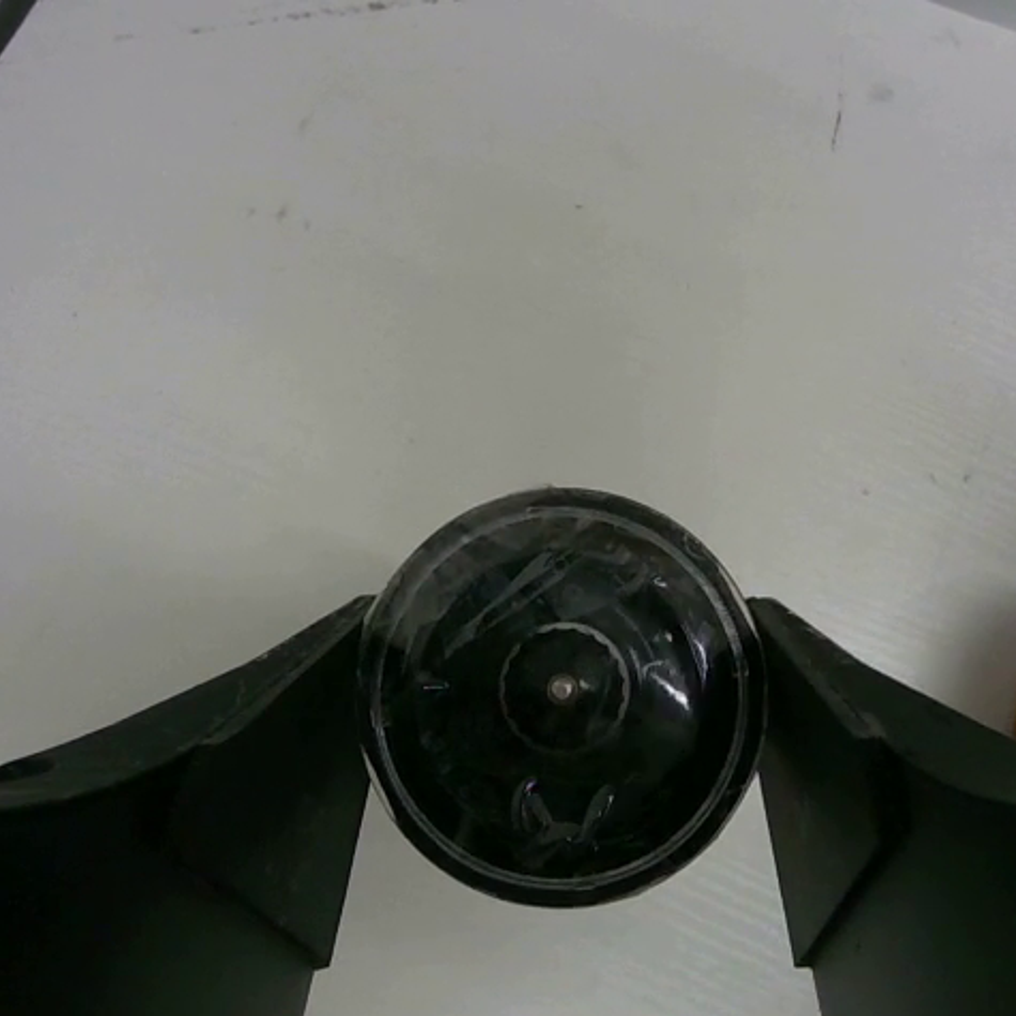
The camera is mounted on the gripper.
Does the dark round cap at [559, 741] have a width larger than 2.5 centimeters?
yes
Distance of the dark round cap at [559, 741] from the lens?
roughly 121 millimeters
